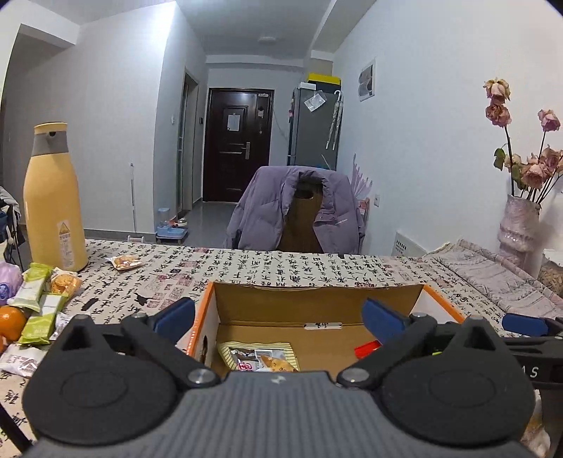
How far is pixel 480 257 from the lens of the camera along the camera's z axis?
637mm

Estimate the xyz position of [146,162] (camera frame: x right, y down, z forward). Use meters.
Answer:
(-1.329, -0.728, 2.330)

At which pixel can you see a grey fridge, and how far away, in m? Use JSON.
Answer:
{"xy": [313, 127], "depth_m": 2.805}

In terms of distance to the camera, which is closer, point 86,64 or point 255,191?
point 255,191

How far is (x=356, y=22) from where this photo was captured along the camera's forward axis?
202.9 cm

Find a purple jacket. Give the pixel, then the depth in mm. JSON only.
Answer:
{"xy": [263, 206], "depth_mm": 1137}

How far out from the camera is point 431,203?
1.183 m

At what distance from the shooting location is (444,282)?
525 millimetres

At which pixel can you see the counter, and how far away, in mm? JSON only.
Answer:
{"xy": [282, 264], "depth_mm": 575}

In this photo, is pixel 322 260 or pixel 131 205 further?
pixel 131 205

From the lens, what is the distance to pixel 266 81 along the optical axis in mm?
4005

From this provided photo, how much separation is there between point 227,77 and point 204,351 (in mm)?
4715

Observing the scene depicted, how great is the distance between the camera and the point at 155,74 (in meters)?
2.059

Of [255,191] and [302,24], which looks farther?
[302,24]

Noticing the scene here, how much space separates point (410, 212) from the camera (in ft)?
4.582

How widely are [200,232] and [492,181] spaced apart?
2.842 metres

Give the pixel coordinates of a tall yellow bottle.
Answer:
[53, 197]

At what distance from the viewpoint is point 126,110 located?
213.0 cm

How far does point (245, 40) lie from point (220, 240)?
9.632 feet

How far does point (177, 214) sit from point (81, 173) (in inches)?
57.08

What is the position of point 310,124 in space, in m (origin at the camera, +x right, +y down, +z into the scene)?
(0.353, -1.256, 2.793)

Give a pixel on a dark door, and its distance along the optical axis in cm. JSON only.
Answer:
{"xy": [239, 148], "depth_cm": 439.2}
